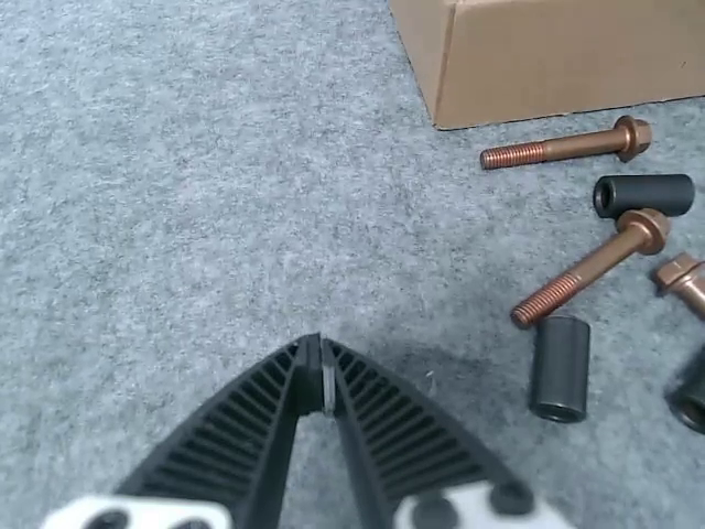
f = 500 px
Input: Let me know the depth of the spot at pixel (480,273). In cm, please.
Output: 20.6
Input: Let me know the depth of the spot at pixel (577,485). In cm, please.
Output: 16.5
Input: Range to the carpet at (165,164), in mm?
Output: 240
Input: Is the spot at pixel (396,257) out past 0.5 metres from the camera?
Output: No.
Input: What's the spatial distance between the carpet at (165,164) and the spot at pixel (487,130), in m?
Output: 0.158
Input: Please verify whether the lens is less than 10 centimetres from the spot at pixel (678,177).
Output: No.
